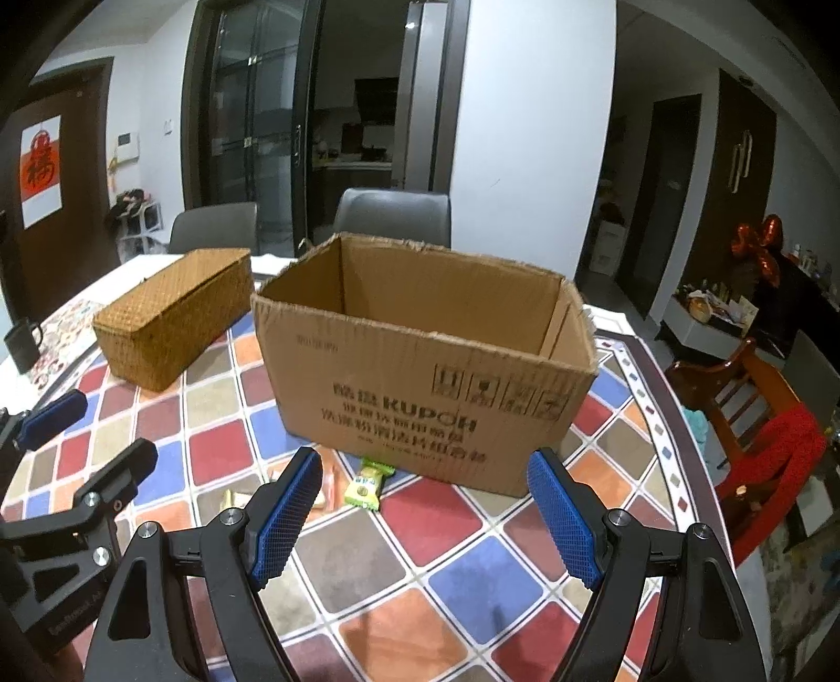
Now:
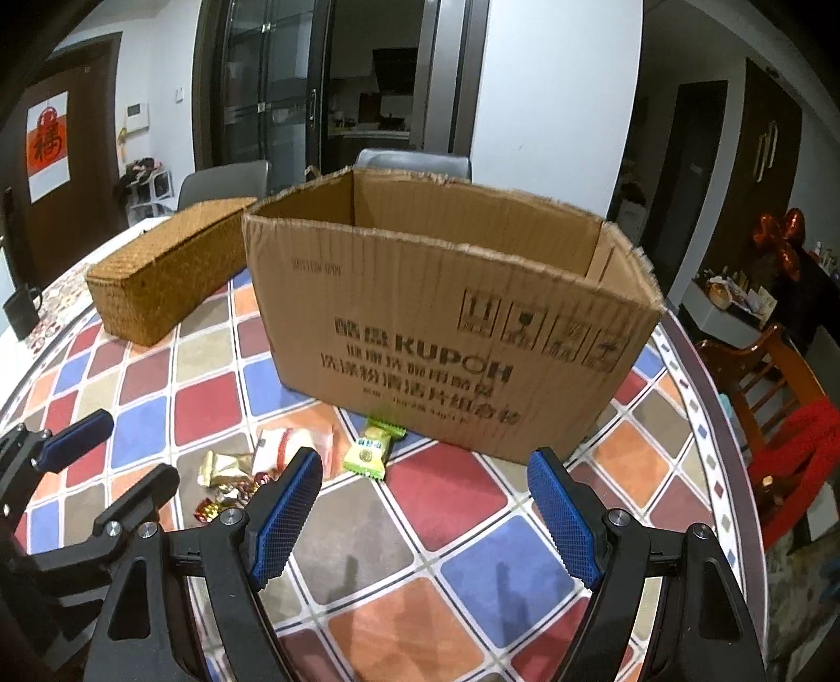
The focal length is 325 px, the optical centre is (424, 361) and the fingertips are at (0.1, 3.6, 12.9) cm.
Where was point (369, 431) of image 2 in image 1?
[364, 471]
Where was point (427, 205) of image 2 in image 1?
[406, 270]
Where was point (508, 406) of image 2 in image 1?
[477, 449]
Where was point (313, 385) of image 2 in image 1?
[314, 433]
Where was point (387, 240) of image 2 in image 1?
[373, 328]
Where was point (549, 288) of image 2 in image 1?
[500, 363]
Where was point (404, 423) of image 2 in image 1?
[393, 463]
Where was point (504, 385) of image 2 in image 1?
[471, 434]
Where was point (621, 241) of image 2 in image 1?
[576, 299]
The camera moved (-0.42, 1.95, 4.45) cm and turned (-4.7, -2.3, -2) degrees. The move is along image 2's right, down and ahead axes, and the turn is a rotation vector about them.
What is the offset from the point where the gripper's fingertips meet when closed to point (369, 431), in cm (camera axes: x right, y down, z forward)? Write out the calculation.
Match in image 1: (364, 471)
Lens distortion: small
Corrected for the turn = (364, 471) rotated by (4.7, 2.3, 2) degrees = (375, 440)
Disparity in y = 440 - 431 = 9 px, too small to triangulate
Depth ≈ 22.1 cm
Right of the camera ≈ -3.8 cm
Down from the camera ≈ 4.9 cm
From the fingertips = (right, down, depth) - fingertips = (-3.8, 4.9, 22.1) - (0.1, 3.6, 12.9) = (-3.9, 1.3, 9.2) cm
Between the fingers? no
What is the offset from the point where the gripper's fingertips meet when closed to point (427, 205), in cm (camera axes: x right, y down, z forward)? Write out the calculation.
Match in image 1: (406, 270)
Lens distortion: too large to triangulate
Depth ≈ 25.9 cm
Right of the camera ≈ 0.3 cm
Down from the camera ≈ -13.6 cm
From the fingertips = (right, down, depth) - fingertips = (0.3, -13.6, 25.9) - (0.1, 3.6, 12.9) = (0.2, -17.2, 13.0) cm
Between the fingers? no
